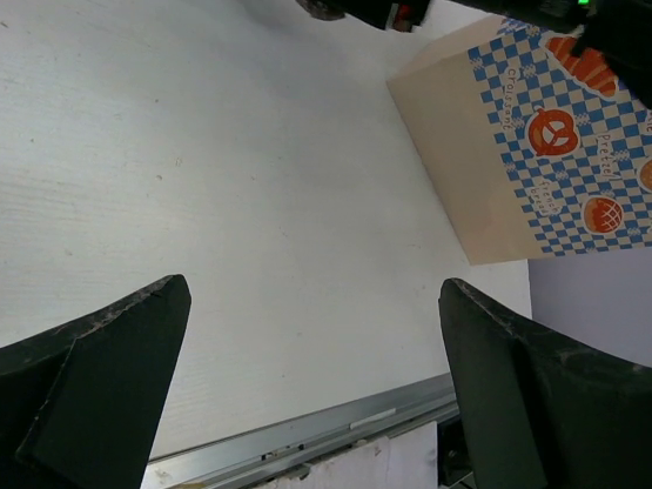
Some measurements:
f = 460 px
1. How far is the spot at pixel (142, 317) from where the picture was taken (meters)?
Approx. 0.116 meters
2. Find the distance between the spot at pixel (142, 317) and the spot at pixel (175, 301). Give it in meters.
Approx. 0.024 meters
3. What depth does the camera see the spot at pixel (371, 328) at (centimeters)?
Approx. 47.6 centimeters
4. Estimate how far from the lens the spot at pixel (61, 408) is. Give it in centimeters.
Approx. 8.2 centimeters
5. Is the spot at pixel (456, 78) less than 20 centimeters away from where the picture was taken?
No
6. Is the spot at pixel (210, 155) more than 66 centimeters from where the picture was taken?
No
